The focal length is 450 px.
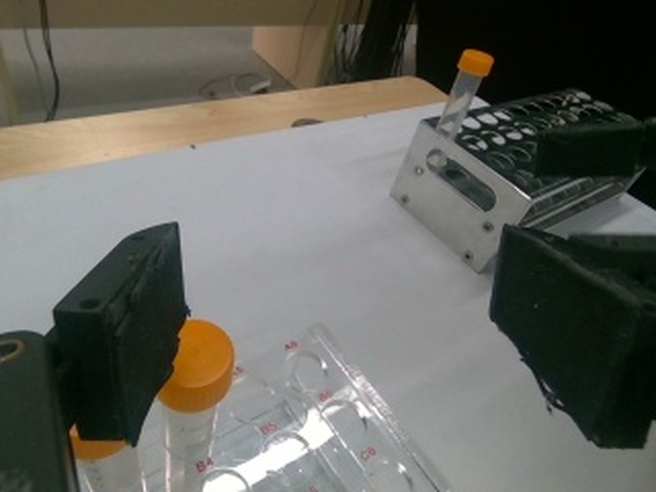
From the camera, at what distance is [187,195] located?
12.86 inches

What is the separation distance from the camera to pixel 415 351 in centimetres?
27.7

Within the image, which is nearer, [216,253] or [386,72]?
[216,253]

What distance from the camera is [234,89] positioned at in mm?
1916

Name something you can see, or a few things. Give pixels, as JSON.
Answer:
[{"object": "clear plastic rack", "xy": [331, 431]}]

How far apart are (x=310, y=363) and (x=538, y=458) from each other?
6.11 inches

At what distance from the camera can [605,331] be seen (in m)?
0.074

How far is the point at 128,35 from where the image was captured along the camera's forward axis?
2071 mm

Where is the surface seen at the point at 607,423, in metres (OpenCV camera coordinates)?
(0.044, 0.028, 0.074)

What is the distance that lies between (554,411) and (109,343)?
278mm

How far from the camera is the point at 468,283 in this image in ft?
1.095

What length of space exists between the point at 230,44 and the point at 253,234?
7.403 feet

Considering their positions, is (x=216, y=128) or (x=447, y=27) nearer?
(x=216, y=128)

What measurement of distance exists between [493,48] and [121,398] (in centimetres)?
138.0

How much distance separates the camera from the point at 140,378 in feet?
0.233

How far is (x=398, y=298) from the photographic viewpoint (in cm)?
30.5

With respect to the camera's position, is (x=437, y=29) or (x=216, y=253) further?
(x=437, y=29)

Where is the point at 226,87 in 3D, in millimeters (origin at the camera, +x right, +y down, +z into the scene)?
(-446, -696, 1910)
